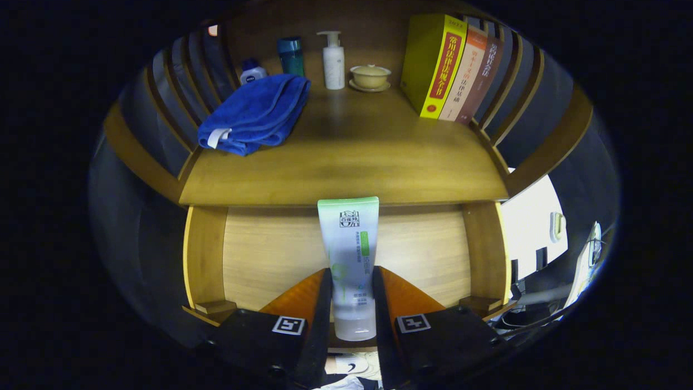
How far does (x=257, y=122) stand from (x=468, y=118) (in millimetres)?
387

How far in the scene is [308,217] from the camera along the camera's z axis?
1.075 ft

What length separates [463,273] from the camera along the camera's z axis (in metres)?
0.274

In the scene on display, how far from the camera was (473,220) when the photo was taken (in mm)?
284

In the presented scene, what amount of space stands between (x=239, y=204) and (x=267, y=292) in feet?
0.671

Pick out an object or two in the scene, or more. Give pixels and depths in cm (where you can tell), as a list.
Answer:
- saucer (370,88): 32.7 cm
- open drawer (280,248): 30.7 cm
- small white jar (251,71)
- folded blue towel (252,115): 22.8 cm
- wooden countertop (348,159): 24.8 cm
- white pump bottle (333,60)

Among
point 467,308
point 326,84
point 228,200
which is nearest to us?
point 467,308

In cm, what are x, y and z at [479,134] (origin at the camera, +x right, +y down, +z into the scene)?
(25.4, -13.7, 26.3)

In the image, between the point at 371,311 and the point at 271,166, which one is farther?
the point at 271,166

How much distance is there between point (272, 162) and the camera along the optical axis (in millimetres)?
248

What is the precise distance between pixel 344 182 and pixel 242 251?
266 millimetres

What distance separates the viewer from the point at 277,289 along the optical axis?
278 millimetres

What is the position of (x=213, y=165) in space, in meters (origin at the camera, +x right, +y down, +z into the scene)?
(-0.235, -0.062, 0.256)

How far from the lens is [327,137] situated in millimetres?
271

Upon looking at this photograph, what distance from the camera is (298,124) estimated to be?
290 millimetres

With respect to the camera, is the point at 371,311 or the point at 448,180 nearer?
the point at 371,311

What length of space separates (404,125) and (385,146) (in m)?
0.076

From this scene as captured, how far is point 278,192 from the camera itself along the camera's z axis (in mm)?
224
